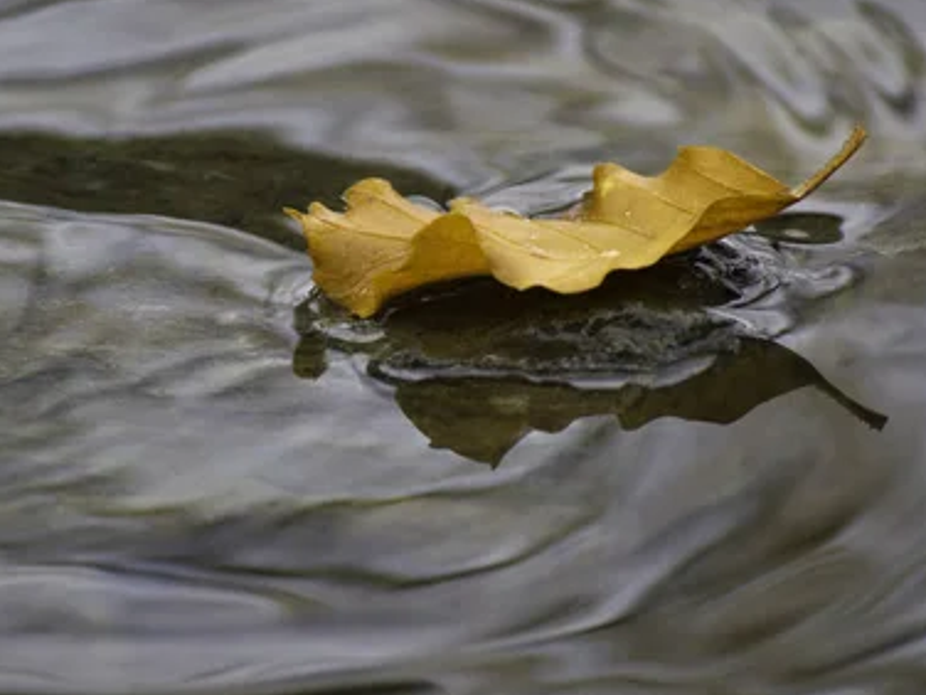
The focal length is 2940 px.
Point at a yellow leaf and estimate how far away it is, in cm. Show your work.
Location: (543, 250)
Opposite edges: (316, 260), (863, 141)
Span in the image = sqrt((863 - 316)^2 + (260 - 141)^2) = 560 px
Actual span: about 10.0 cm
Distance from the camera = focal length * actual span / span in the image = 2940 * 10.0 / 560 = 52.5 cm
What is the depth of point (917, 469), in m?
0.487
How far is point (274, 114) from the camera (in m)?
0.630
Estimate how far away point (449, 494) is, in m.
0.479
